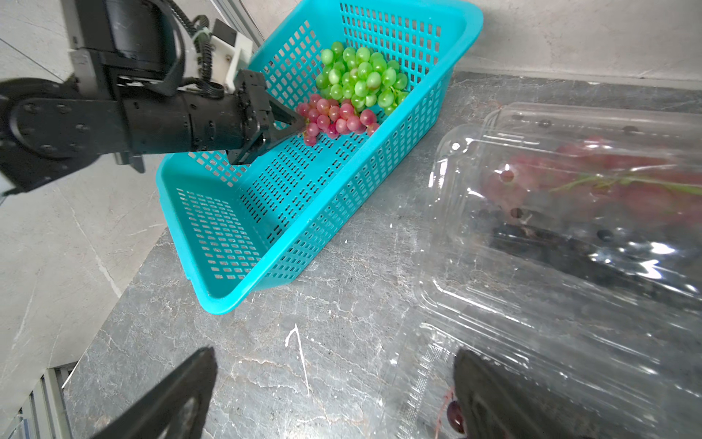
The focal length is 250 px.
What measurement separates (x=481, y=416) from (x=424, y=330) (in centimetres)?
16.4

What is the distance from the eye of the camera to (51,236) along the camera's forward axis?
1.328 feet

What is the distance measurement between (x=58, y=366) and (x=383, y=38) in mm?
774

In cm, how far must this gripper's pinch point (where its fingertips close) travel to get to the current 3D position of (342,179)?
14.3

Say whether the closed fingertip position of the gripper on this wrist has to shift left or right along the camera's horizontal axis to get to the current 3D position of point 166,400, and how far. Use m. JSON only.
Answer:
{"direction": "left", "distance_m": 0.045}

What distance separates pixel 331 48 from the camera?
0.382 metres

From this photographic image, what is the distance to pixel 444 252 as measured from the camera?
10.07 inches

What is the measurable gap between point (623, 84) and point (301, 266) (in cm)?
37.9

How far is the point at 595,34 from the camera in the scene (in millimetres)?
247

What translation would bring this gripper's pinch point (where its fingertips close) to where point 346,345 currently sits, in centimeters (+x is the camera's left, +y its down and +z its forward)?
(-0.8, 7.4, 16.6)

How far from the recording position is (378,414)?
228 millimetres

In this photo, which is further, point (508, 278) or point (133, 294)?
point (133, 294)

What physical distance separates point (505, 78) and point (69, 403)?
0.779 metres

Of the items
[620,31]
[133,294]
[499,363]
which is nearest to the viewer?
[499,363]

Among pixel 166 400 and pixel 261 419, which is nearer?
pixel 166 400

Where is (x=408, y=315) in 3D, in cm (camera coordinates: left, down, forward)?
(-7.1, 8.9, 24.8)

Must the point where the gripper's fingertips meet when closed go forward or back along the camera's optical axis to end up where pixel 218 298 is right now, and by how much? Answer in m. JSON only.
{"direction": "forward", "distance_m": 0.126}

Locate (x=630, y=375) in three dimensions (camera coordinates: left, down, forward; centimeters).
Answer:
(-21.1, 10.4, 17.8)

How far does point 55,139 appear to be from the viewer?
0.163 m

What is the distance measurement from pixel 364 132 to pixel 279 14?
306 millimetres

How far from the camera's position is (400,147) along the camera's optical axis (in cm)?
27.5

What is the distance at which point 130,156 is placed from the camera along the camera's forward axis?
0.205m

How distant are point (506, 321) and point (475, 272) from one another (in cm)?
4.5

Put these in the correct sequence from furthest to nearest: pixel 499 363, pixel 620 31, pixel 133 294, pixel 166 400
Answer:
pixel 133 294 > pixel 620 31 > pixel 499 363 > pixel 166 400

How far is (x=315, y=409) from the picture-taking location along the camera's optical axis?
251 millimetres

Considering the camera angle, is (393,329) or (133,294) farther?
(133,294)

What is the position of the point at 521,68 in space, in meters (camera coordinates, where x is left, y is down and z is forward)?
(-0.227, -0.174, 0.304)
